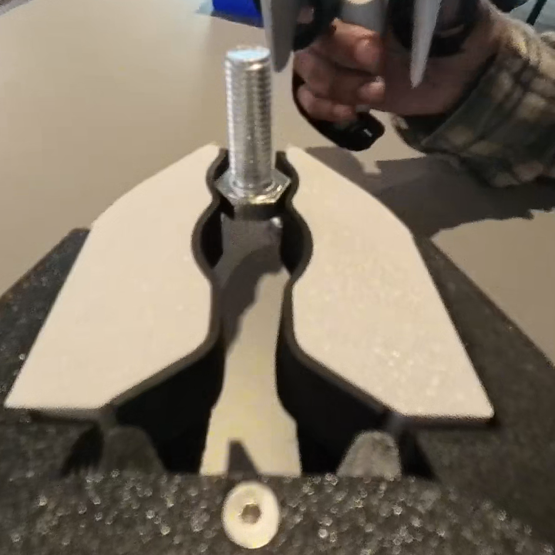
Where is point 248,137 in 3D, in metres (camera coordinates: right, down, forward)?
(-0.007, -0.031, 0.099)

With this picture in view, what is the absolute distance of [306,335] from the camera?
0.077m

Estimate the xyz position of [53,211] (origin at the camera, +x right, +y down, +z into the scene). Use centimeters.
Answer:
(-13.3, -4.1, 27.1)

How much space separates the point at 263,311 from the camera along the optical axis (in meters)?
0.253

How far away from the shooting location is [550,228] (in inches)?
13.21

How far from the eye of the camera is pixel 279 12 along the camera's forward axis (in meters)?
0.177

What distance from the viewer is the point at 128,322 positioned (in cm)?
7.7

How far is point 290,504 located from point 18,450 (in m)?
0.034

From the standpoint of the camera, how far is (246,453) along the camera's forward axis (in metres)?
0.209

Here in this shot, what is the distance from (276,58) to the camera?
0.188 metres

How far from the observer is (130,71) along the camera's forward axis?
38.5cm

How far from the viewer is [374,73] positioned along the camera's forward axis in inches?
9.17

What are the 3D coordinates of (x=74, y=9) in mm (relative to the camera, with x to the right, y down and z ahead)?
(-216, -286, 448)
